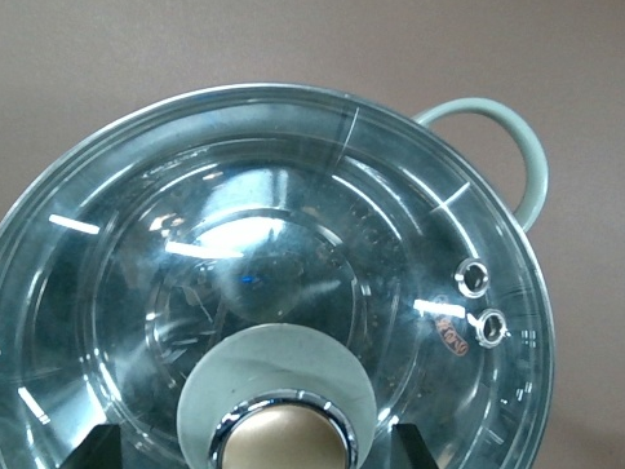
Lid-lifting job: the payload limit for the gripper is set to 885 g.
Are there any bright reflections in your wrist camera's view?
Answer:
Yes, several bright white streaks and patches of light reflect off the glass lid.
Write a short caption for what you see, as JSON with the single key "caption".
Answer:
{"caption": "A pot with a clear glass lid and a pale green side handle on a brown surface, seen from above"}
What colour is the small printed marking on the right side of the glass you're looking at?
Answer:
It is a reddish-orange colour.
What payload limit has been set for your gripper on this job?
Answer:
The payload limit is set to 885 g.
